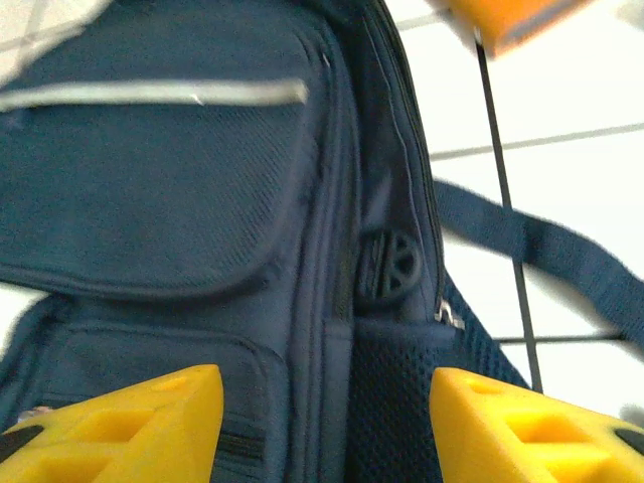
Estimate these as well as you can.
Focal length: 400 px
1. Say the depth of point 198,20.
About 21.9 cm.
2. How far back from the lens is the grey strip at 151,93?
About 20.8 cm.
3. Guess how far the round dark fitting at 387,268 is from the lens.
About 15.2 cm.
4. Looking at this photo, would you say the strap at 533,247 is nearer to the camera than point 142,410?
No.
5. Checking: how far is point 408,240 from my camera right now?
About 15.2 cm.
